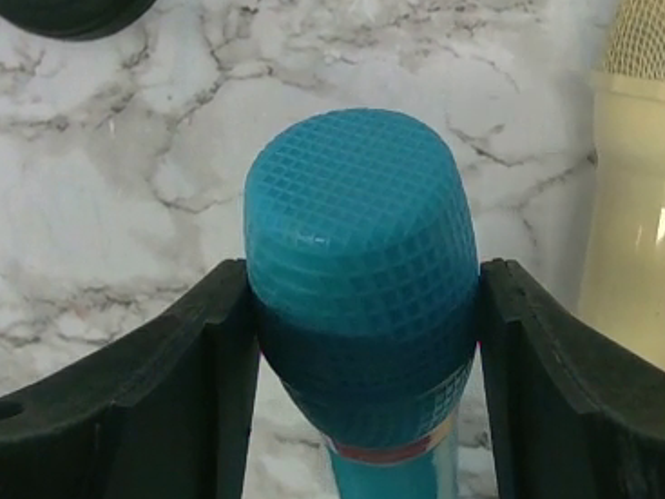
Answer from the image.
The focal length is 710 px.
Operator: Guess how far the point at (49, 53) is from the lens. In centimetres, please.
Robot: around 30.5cm
Operator: Between the point at (421, 356) and the point at (374, 19), which is at greater depth?
Robot: the point at (374, 19)
Operator: How far does the point at (457, 294) sit from the point at (265, 231) in centimetres?
Robot: around 3.4cm
Operator: Give me the range from the camera to the point at (249, 267). In centimetres, please.
Robot: around 12.6cm
Operator: Camera-to-point at (457, 294) range in centimetres?
Robot: around 11.9cm
Operator: The point at (265, 231) — depth in centimetres?
Robot: around 11.4cm
